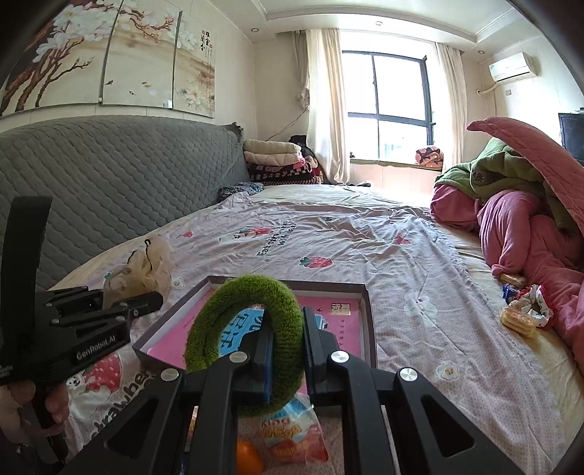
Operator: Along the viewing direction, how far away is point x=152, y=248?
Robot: 7.4in.
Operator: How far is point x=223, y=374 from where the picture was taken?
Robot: 2.6in.
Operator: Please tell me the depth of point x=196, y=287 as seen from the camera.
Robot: 15.3in.
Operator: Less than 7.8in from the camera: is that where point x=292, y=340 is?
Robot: Yes.
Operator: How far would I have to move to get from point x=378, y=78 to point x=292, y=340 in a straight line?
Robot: 155.9in.
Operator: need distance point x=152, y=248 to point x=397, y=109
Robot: 150.5in.
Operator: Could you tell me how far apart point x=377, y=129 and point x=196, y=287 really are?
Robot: 139.9in.
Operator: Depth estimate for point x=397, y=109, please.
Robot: 104.5in.
